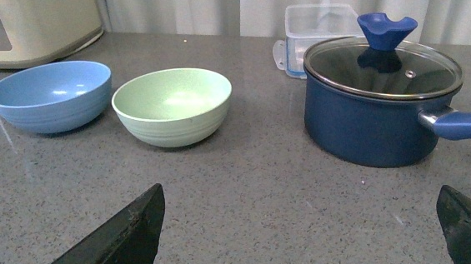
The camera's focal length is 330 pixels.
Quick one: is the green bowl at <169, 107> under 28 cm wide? yes
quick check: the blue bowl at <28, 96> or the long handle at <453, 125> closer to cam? I'd say the long handle.
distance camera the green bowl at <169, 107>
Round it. 0.43 m, roughly.
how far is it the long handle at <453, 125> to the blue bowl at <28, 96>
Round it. Best guess: 0.49 m.
